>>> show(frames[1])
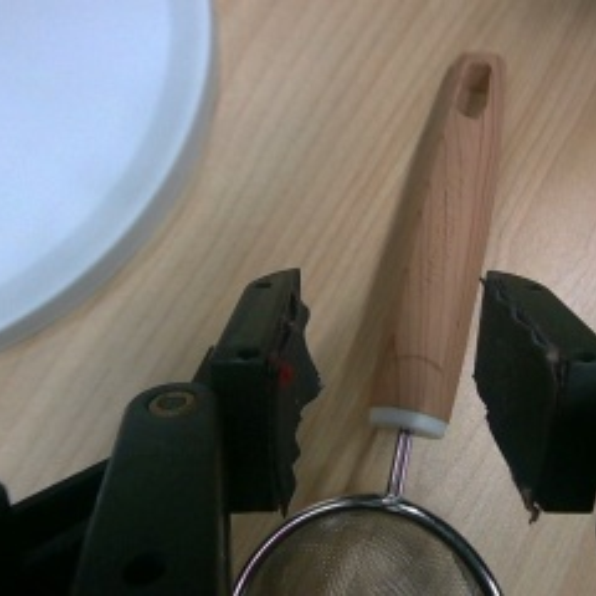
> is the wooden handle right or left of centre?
right
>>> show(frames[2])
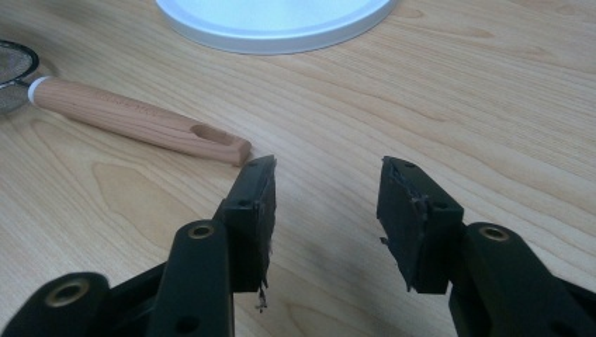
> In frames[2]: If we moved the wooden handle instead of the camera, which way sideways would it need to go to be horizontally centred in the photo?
right
